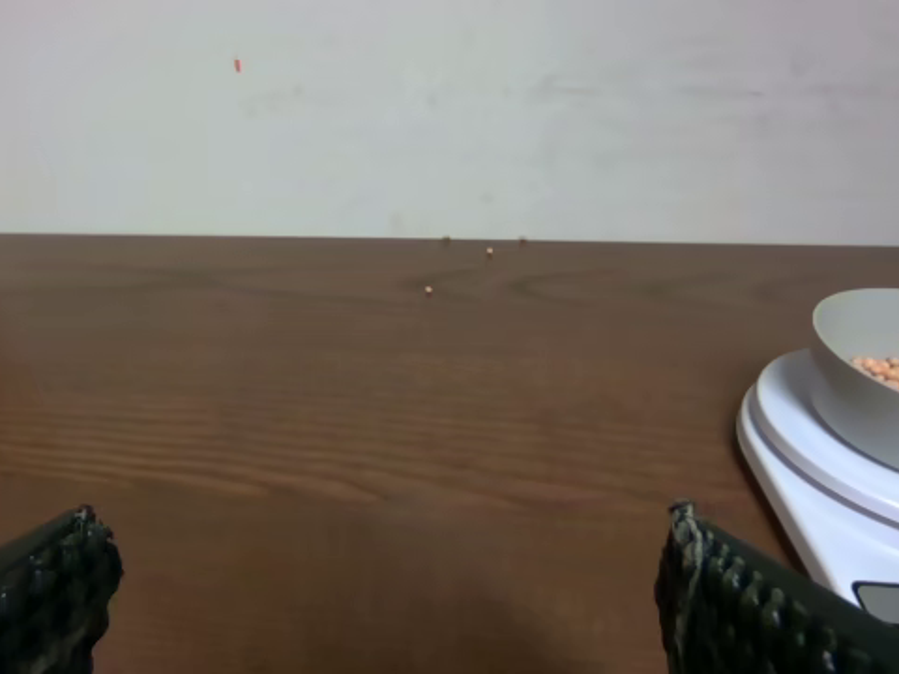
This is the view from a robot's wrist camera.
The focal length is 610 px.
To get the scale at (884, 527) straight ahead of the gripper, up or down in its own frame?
Down.
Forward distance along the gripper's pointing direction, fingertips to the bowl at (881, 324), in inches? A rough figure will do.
About 9 in.
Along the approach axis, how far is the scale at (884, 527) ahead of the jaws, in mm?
About 132 mm.
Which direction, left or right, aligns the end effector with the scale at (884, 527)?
Right.
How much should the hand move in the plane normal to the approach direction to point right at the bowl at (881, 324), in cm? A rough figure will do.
27 cm right, 7 cm down.
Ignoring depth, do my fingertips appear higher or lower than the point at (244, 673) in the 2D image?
Higher.
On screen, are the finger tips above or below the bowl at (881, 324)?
Below.
